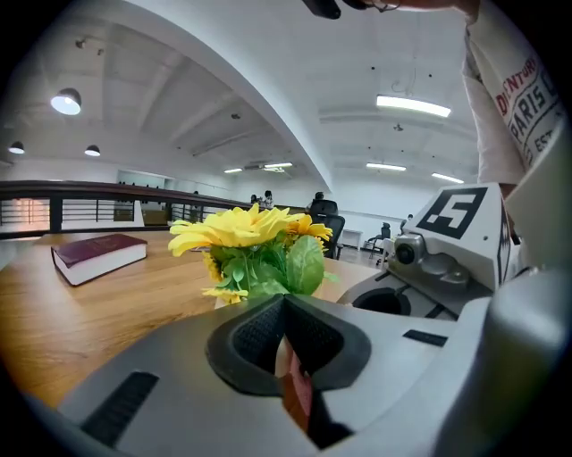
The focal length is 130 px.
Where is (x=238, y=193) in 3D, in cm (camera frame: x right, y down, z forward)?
(-212.7, -169.2, 606.5)

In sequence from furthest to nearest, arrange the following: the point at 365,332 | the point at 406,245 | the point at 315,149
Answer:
the point at 315,149
the point at 406,245
the point at 365,332

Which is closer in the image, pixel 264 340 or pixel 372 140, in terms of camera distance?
pixel 264 340

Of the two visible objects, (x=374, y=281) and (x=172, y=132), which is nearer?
(x=374, y=281)

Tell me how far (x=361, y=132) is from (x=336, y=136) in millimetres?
708

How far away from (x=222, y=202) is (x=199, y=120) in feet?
13.030

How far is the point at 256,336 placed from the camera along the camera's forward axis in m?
0.068

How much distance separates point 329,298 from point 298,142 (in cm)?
235.3

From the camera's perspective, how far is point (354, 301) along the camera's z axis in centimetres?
11.3

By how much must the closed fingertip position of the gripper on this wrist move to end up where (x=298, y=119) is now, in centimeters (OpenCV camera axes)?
(25.2, -190.1, 177.9)

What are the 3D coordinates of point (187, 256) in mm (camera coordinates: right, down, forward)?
(-301, 86, 367)

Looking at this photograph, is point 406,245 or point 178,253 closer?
point 178,253

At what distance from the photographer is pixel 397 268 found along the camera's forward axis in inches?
4.27

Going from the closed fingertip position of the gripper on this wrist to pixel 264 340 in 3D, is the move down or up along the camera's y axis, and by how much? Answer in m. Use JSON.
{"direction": "down", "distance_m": 0.020}

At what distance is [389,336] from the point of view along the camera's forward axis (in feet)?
0.138

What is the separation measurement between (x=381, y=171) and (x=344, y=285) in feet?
19.639

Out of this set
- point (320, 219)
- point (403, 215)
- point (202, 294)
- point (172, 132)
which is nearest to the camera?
point (202, 294)

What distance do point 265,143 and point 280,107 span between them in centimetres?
305.6

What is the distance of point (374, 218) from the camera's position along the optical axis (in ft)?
15.615

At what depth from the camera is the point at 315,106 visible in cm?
239.0

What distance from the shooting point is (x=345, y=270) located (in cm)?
45.6

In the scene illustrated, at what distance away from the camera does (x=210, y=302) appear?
0.662 ft

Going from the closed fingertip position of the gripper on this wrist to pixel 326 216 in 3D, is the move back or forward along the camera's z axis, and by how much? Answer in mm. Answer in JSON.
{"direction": "forward", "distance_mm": 1360}

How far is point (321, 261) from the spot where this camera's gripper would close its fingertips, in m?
0.042

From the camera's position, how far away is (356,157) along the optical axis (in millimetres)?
4159

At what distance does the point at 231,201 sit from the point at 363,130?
385.8 cm

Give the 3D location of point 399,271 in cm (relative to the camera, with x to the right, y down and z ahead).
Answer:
(11.3, 4.2, 10.5)
